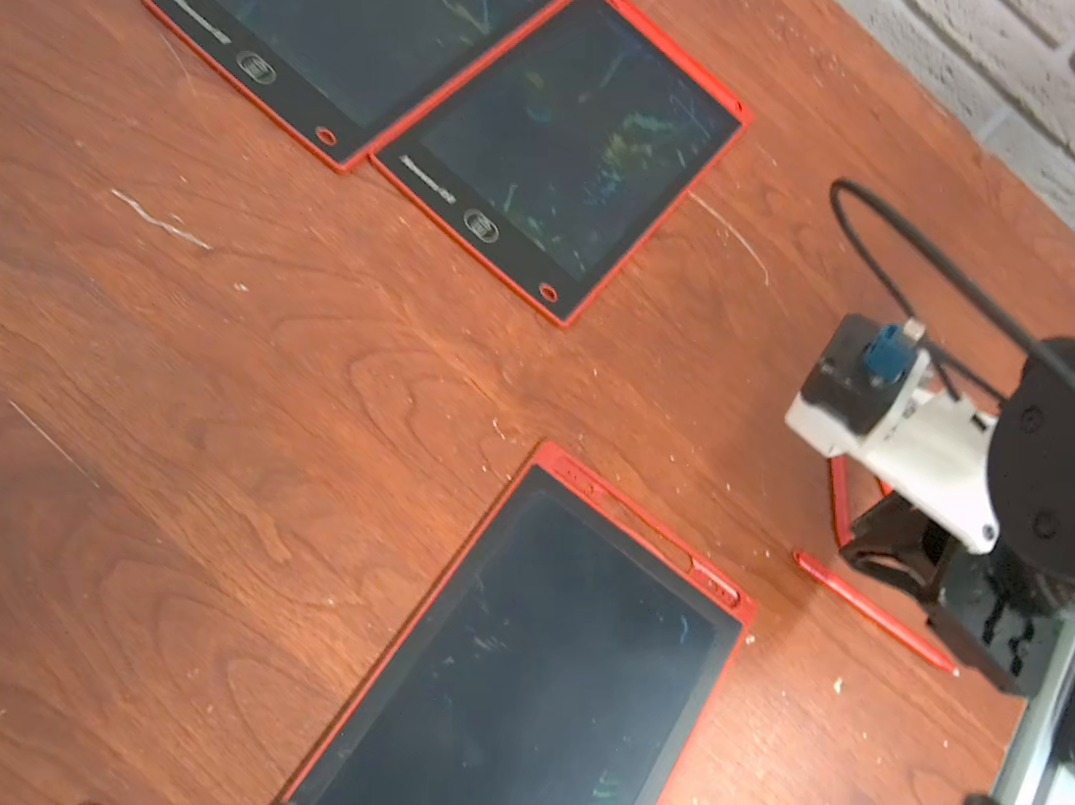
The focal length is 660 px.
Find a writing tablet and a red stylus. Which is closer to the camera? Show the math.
Writing tablet: at (475, 791), depth ≈ 29.3 cm
Red stylus: at (815, 567), depth ≈ 36.9 cm
Depths: 29.3 < 36.9
Closer to the camera: writing tablet
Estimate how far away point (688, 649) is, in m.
0.34
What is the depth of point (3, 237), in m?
0.30
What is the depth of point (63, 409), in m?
0.29
